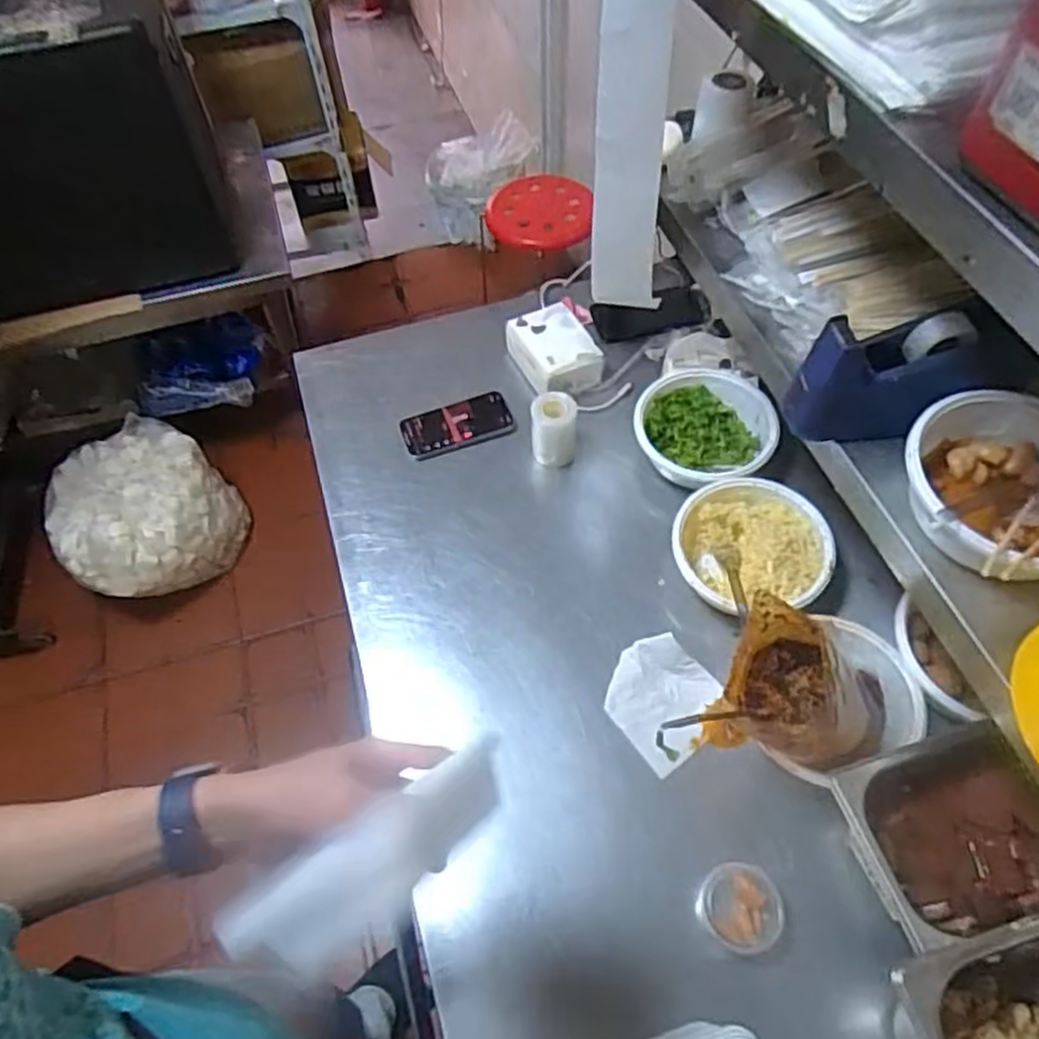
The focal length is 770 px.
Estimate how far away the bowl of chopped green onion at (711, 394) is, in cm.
95.6
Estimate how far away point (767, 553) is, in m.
0.835
